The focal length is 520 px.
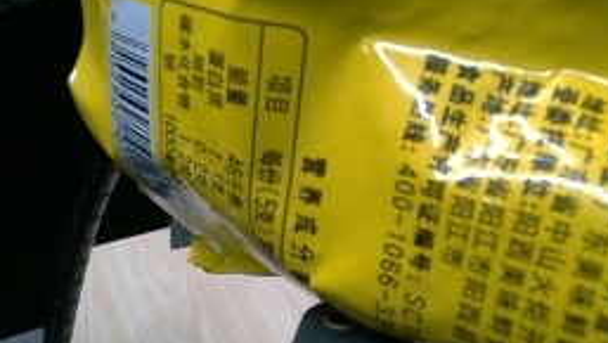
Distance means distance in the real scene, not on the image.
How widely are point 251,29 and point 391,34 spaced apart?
0.017m

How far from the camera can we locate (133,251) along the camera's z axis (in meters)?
0.394

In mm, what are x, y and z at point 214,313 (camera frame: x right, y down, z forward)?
(-55, 88, 320)

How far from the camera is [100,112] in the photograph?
8.5 cm

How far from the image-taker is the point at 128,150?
0.271 ft

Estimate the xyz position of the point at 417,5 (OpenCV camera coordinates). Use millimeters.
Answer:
(14, -20, 62)

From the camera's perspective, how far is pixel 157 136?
0.254 feet

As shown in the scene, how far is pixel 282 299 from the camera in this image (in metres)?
0.327

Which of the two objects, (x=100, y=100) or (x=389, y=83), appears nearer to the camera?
(x=389, y=83)

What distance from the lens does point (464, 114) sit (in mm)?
59

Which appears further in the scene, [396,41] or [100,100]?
[100,100]

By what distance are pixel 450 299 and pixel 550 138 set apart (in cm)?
2.2

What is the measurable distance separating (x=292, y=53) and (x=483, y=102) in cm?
2.4

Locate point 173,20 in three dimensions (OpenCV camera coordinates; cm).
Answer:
(-1.8, -2.1, 7.3)

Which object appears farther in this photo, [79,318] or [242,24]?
[79,318]

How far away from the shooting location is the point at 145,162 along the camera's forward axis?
8.2 centimetres

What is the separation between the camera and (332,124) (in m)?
0.065

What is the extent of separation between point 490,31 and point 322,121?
0.023 m

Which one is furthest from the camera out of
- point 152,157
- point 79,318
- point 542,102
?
point 79,318

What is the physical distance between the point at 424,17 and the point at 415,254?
0.093 feet

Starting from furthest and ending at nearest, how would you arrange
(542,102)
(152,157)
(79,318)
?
(79,318)
(152,157)
(542,102)

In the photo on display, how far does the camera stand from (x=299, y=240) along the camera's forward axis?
2.69 inches
